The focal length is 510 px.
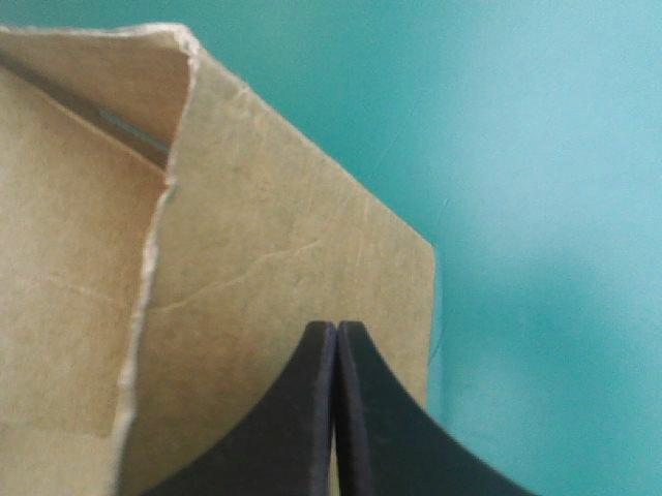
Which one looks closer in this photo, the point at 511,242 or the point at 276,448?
the point at 276,448

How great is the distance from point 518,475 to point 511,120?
0.548ft

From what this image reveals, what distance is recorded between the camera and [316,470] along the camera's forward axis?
6.4cm

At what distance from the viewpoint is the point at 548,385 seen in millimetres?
235

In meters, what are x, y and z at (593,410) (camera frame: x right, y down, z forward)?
(0.116, 0.082, 0.227)

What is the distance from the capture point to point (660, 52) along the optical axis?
22.6 centimetres

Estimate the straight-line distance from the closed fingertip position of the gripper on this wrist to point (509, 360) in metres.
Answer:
0.15

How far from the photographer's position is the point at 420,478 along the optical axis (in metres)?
0.06

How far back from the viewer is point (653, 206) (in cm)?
22.4

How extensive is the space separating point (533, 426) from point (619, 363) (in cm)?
4.7

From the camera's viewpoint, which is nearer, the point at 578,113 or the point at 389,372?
the point at 389,372

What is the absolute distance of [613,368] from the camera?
22.5 cm

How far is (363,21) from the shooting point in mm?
286

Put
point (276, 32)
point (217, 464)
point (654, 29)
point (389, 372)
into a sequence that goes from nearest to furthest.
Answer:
point (217, 464), point (389, 372), point (654, 29), point (276, 32)

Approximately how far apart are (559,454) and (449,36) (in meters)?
0.21

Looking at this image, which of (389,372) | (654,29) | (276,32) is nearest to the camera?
(389,372)

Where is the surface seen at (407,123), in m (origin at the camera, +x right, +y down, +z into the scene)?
(0.041, -0.054, 0.272)

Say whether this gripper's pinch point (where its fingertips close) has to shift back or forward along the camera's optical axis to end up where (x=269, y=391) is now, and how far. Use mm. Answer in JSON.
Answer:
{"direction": "back", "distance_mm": 35}

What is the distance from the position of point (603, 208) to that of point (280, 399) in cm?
20.0

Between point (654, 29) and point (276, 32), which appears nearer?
point (654, 29)

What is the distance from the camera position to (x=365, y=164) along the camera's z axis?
0.28 metres

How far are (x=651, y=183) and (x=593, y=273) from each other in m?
0.05

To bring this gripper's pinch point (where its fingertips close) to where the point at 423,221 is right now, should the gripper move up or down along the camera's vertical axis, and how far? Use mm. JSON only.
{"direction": "up", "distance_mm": 33}

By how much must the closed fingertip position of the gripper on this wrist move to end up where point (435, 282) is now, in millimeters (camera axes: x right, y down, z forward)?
(52, -2, 137)

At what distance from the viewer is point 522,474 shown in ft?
0.78

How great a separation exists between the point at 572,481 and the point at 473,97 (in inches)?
7.23

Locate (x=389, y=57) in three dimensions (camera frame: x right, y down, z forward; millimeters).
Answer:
(32, -91, 278)
